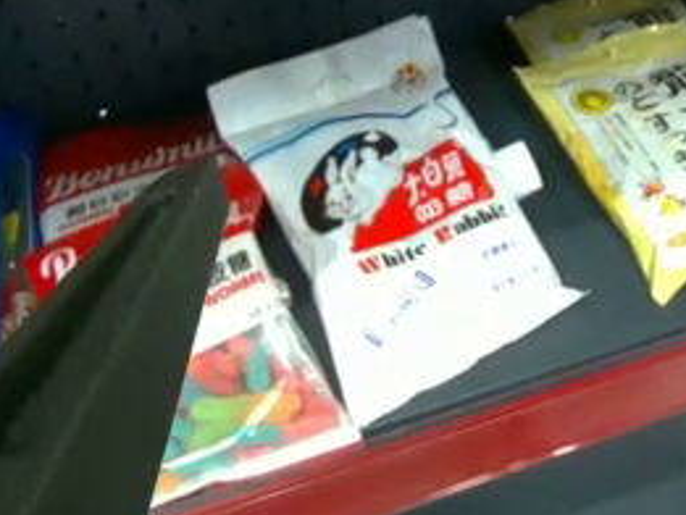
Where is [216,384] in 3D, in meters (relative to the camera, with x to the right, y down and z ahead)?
(-0.059, 0.062, 0.437)

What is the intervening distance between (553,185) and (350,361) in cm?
17.1

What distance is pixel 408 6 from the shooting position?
23.31 inches

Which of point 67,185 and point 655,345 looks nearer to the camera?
point 655,345

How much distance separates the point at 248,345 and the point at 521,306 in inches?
5.53

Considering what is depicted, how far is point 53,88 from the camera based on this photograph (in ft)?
1.90

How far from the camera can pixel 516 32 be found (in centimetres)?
60.0

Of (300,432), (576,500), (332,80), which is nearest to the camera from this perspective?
(300,432)

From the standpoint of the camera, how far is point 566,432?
1.462 feet

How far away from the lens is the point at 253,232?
454 mm

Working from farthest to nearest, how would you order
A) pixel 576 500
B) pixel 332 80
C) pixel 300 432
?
pixel 576 500
pixel 332 80
pixel 300 432

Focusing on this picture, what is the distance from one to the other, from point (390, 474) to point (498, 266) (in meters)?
0.12

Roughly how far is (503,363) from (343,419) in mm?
85

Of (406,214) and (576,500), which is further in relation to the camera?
(576,500)

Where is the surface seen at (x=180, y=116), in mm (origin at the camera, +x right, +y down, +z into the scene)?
(-105, -93, 594)

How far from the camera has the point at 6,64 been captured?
559 millimetres

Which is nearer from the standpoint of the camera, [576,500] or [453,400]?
[453,400]

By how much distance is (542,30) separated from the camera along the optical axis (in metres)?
0.59

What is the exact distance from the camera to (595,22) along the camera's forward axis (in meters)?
0.58

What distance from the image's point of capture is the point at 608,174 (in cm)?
48.5

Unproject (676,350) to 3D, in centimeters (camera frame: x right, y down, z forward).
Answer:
(17.7, 5.1, 43.7)

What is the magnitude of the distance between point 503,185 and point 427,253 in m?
0.07

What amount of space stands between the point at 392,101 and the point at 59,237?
0.20 metres
